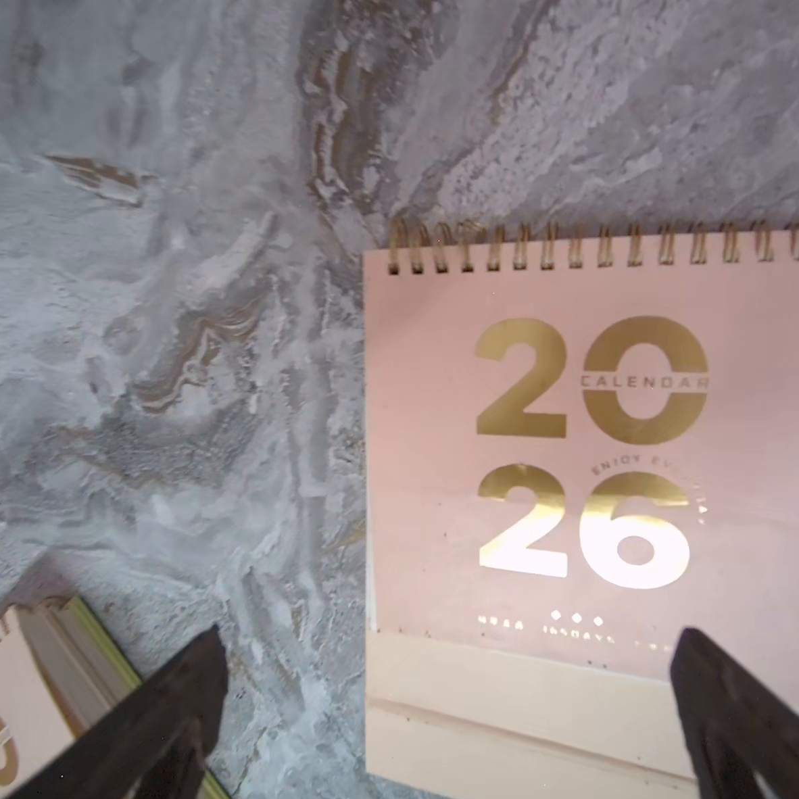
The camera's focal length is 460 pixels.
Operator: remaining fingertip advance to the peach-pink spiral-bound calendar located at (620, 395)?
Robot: 66 millimeters
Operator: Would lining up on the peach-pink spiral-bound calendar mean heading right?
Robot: yes
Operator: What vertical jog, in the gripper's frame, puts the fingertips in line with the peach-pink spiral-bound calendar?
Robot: 25 millimeters up
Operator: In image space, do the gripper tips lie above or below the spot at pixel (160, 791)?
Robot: above
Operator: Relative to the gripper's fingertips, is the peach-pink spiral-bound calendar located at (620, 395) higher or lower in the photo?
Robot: higher
